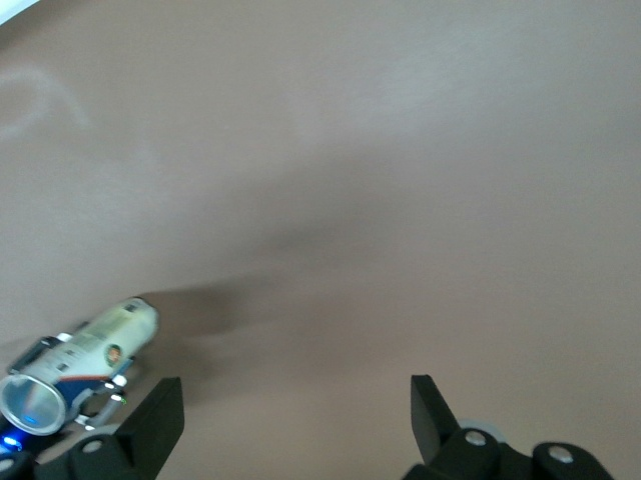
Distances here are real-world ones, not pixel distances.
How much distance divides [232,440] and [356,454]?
0.713 feet

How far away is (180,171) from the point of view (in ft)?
1.802

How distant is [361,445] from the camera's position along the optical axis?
2.135 ft

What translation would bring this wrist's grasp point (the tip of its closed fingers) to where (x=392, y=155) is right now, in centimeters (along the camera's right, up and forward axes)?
(10.2, 17.3, 34.5)

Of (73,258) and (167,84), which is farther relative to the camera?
(73,258)

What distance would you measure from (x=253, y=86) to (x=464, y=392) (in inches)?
21.41

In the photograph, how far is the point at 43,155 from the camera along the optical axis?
1.844ft

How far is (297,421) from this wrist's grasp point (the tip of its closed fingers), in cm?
54.6

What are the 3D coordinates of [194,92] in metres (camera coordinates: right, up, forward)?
(-0.171, 0.200, 0.515)

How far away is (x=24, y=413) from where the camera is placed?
41.3cm

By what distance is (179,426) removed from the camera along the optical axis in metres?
0.147

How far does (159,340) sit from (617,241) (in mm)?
690

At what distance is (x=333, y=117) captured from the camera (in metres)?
0.504

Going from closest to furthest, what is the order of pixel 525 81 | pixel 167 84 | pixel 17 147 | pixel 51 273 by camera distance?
pixel 525 81
pixel 167 84
pixel 17 147
pixel 51 273

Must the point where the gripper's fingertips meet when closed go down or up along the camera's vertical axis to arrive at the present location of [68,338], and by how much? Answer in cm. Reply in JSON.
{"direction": "down", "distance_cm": 6.2}

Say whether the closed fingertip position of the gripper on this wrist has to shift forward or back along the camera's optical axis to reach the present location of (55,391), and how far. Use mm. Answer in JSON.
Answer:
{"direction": "forward", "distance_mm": 242}

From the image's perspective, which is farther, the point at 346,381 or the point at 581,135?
the point at 346,381

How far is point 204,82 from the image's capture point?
510 millimetres

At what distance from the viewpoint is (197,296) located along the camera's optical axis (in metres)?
0.604

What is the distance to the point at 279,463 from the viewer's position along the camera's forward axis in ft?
2.238

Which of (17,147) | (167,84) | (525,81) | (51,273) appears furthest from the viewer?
(51,273)

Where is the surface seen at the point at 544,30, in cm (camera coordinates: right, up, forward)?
(25.8, 24.7, 44.8)

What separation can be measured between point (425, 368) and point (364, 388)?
10.2cm

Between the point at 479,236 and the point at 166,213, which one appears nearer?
the point at 479,236

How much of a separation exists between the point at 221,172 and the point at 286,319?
0.240 metres

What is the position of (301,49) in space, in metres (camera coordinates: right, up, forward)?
(-0.026, 0.242, 0.484)

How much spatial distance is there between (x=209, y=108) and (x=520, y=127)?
402 millimetres
